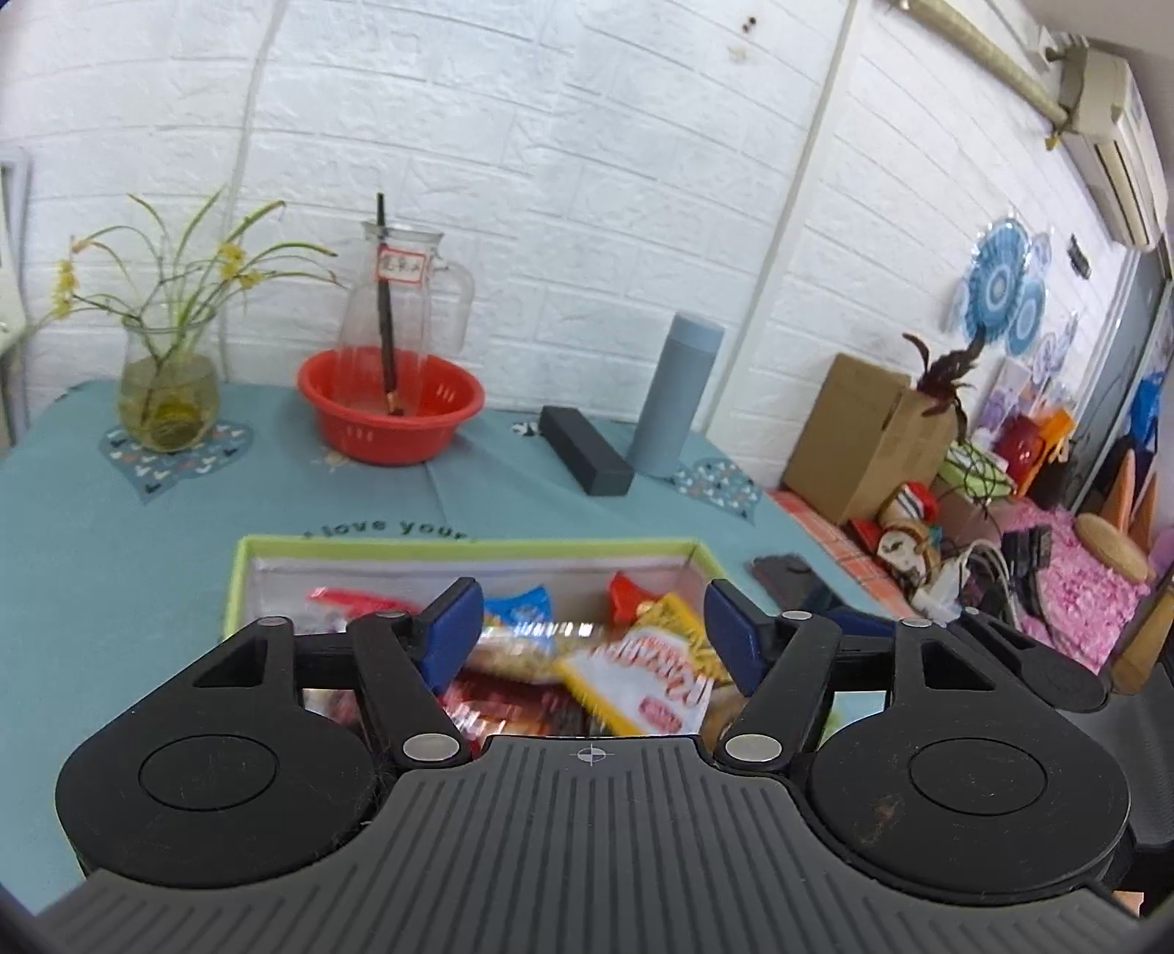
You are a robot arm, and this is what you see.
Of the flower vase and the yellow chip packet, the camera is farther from the flower vase.
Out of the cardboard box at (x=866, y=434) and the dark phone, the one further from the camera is the cardboard box.
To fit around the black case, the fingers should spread 0.05 meters.
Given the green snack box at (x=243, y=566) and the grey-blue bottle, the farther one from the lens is the grey-blue bottle.
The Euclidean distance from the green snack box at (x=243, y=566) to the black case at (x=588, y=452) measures 0.39 meters.
